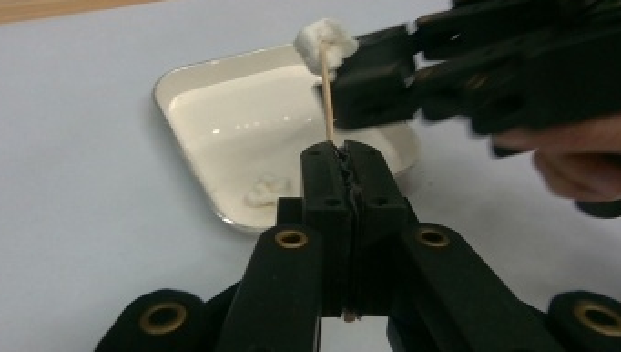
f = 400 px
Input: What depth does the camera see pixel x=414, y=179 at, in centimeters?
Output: 27.9cm from the camera.
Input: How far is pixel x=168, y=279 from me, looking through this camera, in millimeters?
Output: The camera is 207mm from pixel x=168, y=279.
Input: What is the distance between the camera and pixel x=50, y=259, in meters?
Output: Pixel x=50, y=259 sits about 0.203m away.
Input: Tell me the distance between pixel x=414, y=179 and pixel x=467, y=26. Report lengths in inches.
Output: About 5.1in.
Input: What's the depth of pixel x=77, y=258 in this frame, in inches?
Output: I'd estimate 8.1in.
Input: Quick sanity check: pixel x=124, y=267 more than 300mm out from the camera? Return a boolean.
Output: False
